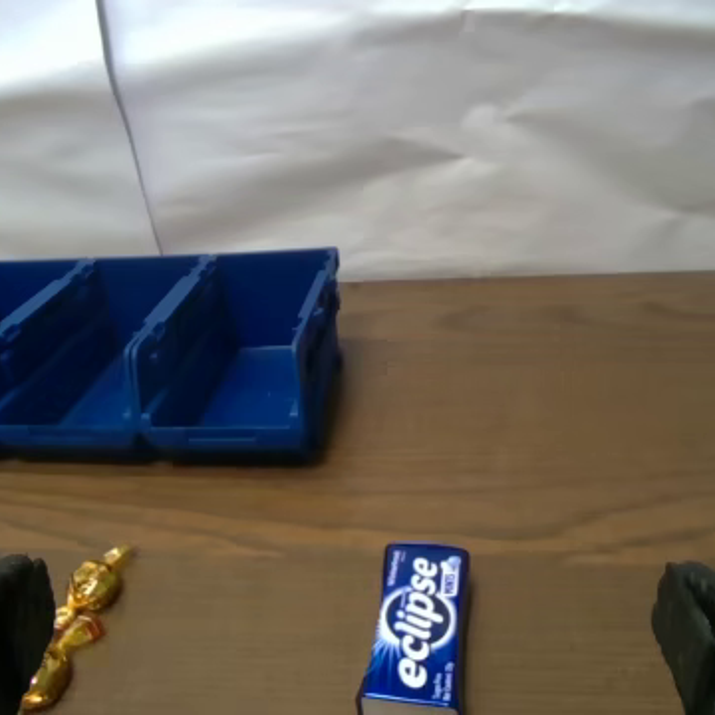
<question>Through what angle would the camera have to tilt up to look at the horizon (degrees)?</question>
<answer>30 deg</answer>
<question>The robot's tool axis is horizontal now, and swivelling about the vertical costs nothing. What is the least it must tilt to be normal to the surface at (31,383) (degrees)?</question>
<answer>8 deg</answer>
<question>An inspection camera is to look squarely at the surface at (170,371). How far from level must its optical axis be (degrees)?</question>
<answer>6 deg</answer>
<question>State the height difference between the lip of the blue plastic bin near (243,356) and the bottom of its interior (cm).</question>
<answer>7.8 cm</answer>
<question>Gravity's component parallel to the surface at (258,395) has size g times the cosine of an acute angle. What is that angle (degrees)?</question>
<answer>89 deg</answer>
